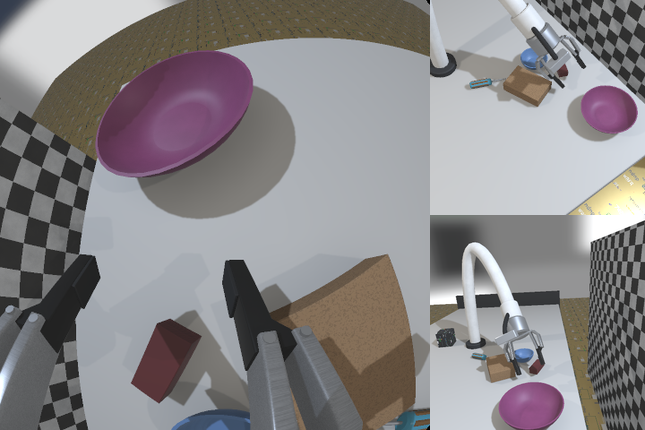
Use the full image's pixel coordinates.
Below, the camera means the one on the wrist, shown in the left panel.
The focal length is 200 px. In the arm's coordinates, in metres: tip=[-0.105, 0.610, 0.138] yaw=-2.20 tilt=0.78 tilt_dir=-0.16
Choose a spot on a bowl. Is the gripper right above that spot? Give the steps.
Bowl: at (174, 114)
Spot straight below the gripper: (189, 272)
Gap right in the picture ≈ -0.017 m
Gap up in the picture ≈ 0.158 m
Picture right, in the arm's axes = (cos(yaw), sin(yaw)) = (cos(-2.20), sin(-2.20)) = (-0.589, -0.808)
Picture up, in the arm's axes = (-sin(yaw), cos(yaw)) = (0.808, -0.589)
Move = gap right · picture right + gap up · picture up = -0.017 · (-0.589, -0.808) + 0.158 · (0.808, -0.589) = (0.138, -0.079) m
Goal = tip + move = (-0.105, 0.610) + (0.138, -0.079) = (0.033, 0.531) m
Distance to move = √(0.138² + (-0.079)²) = 0.159 m
Lined up (within 0.02 m)? 0.159 ≥ 0.02, so no
